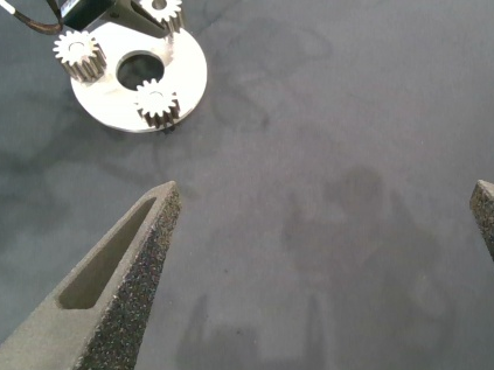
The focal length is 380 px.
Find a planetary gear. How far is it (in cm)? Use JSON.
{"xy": [81, 57], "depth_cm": 37.0}
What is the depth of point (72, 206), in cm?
36.4
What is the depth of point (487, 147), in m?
0.436
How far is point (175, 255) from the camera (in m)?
0.364
